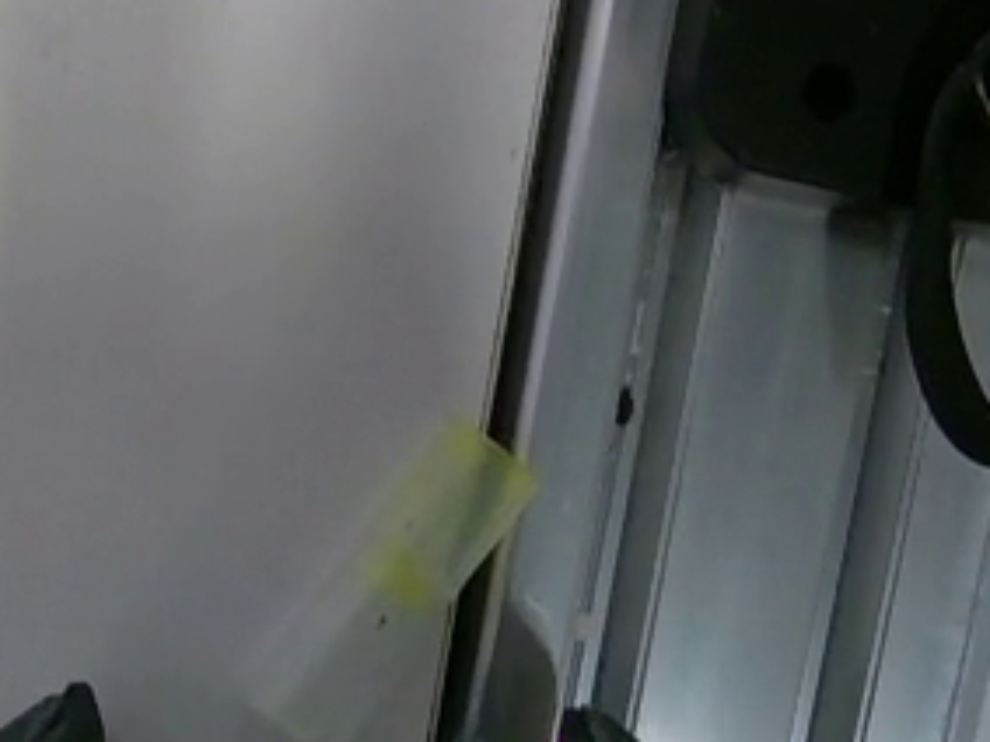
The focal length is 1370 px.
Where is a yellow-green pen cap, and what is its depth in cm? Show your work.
Location: (390, 593)
Edge pixels: (289, 734), (502, 448)
Span in the image = sqrt((502 - 289)**2 + (734 - 448)**2) = 357 px
True span ~ 4.1 cm
Depth = focal length * true span / span in the image = 1370 * 4.1 / 357 = 15.7 cm
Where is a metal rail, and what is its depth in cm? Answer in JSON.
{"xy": [736, 530], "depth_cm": 16.2}
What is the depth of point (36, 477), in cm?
15.0
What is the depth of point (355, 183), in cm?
15.1
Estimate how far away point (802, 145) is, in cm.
14.6
